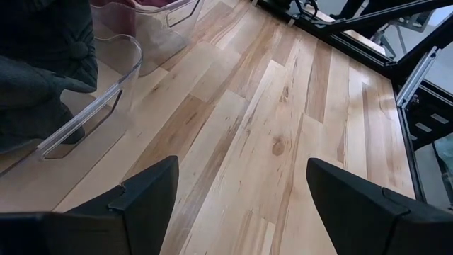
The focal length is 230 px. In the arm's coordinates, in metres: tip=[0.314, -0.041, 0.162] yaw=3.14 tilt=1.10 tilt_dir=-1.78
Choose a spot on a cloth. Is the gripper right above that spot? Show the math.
Cloth: at (47, 57)
Going straight down, the gripper lands at: (177, 248)
Offset right in the image ≈ -0.155 m
Offset up in the image ≈ 0.128 m
Image right, in the arm's axes = (cos(yaw), sin(yaw)) = (cos(3.14), sin(3.14)) = (-1.000, 0.002)
Image up, in the arm's axes = (-sin(yaw), cos(yaw)) = (-0.002, -1.000)
Move = offset right · image right + offset up · image up = -0.155 · (-1.000, 0.002) + 0.128 · (-0.002, -1.000) = (0.155, -0.128) m
New position = tip + move = (0.314, -0.041) + (0.155, -0.128) = (0.469, -0.169) m
Length of the move = √(0.155² + (-0.128)²) = 0.201 m
Lined up (within 0.02 m)? 0.201 ≥ 0.02, so no
